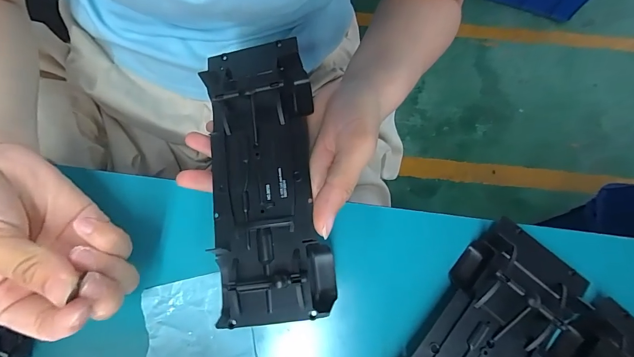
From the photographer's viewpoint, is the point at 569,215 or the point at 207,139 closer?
the point at 207,139

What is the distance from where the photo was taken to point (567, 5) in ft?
3.762

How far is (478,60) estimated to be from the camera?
1203 millimetres

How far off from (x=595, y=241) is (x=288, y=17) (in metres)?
0.498

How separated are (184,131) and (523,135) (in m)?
1.083

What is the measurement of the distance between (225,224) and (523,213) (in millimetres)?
1236

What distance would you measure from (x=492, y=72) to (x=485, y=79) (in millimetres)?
41

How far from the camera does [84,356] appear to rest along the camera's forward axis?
0.234 meters

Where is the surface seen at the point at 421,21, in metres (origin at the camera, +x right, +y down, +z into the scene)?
(0.097, -0.147, 0.324)

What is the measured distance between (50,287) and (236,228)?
9.9cm

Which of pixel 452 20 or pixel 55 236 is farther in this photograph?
pixel 452 20

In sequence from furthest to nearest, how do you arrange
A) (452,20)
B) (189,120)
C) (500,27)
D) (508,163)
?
(500,27)
(508,163)
(189,120)
(452,20)

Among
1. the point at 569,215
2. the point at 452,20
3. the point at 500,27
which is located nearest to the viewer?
the point at 452,20

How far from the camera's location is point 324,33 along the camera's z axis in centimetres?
40.9

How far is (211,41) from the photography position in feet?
1.172

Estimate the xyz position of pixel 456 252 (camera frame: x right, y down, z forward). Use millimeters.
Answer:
(102, 54, 253)

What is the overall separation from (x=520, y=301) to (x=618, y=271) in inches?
12.78

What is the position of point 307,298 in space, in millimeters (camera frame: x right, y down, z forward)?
(-6, 72, 207)

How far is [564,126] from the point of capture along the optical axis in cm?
109.3

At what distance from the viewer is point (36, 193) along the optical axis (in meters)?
0.198

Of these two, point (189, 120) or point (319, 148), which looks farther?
point (189, 120)

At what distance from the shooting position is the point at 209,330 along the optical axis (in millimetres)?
240

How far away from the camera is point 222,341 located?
0.779 feet
